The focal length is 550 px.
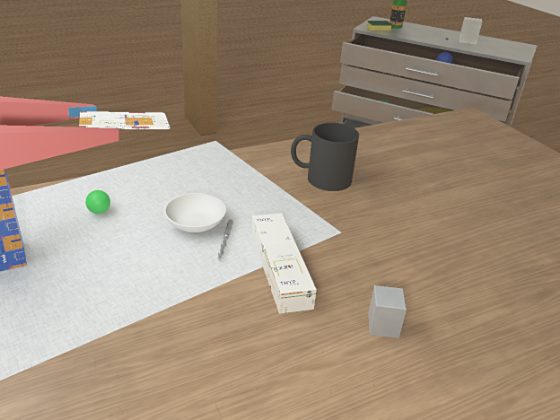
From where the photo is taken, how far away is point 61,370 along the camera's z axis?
0.644 meters

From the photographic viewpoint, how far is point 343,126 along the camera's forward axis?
1.033m

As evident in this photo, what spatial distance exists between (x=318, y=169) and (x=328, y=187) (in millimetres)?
39

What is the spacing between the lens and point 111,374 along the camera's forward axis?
0.643m

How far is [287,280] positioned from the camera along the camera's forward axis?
2.451 ft

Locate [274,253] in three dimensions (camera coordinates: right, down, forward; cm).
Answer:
(-0.8, 6.3, 79.4)

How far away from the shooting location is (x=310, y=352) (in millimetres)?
694

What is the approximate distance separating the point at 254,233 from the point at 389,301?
0.256 meters

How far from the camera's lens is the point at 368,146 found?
1.183 m

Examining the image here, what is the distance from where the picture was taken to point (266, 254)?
796mm

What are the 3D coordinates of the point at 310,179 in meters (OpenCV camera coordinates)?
(0.058, -0.056, 1.034)

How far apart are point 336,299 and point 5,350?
431 millimetres

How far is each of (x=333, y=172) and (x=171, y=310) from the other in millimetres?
409

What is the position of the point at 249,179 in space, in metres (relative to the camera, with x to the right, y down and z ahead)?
(-0.058, -0.058, 1.038)

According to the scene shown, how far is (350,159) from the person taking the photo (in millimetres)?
996

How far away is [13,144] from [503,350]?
0.622m

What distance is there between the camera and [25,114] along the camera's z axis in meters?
0.539
